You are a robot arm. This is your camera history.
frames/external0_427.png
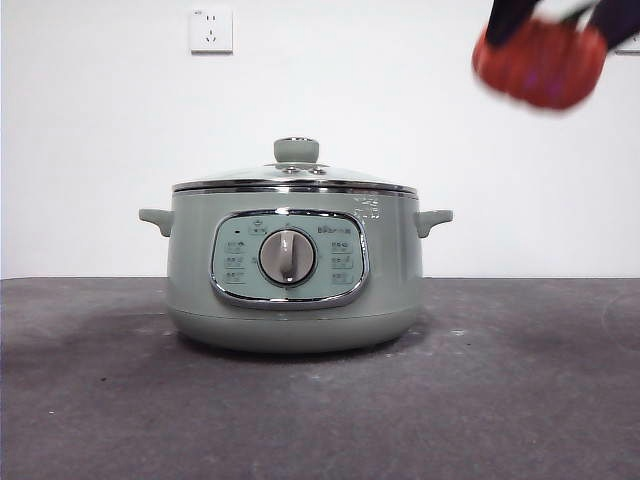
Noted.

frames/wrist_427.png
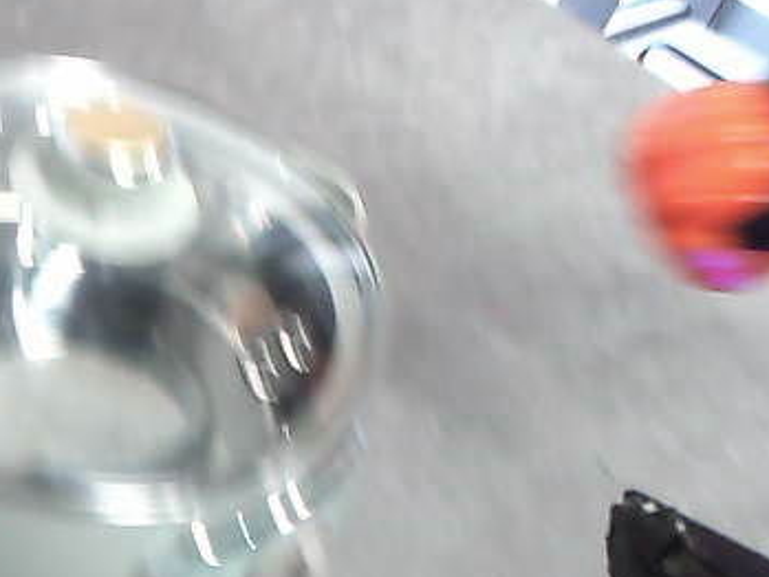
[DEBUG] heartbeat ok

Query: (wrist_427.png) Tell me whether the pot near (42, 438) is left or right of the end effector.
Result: left
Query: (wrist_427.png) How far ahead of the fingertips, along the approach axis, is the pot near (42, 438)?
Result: 0.32 m ahead.
